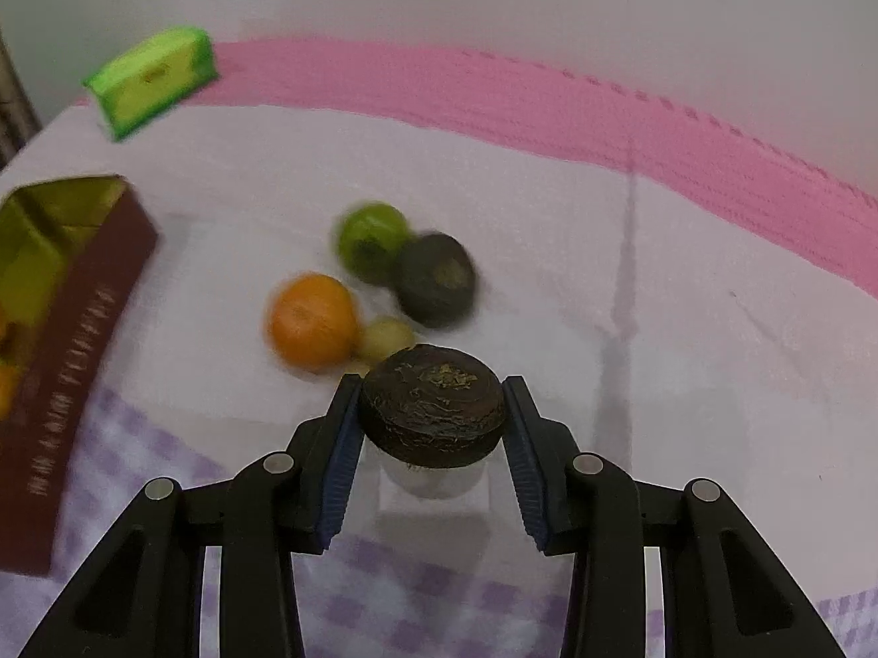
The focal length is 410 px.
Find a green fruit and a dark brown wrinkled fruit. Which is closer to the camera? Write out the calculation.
Green fruit: at (371, 236), depth ~ 18.0 cm
Dark brown wrinkled fruit: at (430, 404), depth ~ 10.3 cm
Compare the depths: 10.3 < 18.0
Closer: dark brown wrinkled fruit
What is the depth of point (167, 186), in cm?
25.2
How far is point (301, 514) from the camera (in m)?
0.06
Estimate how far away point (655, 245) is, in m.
0.21
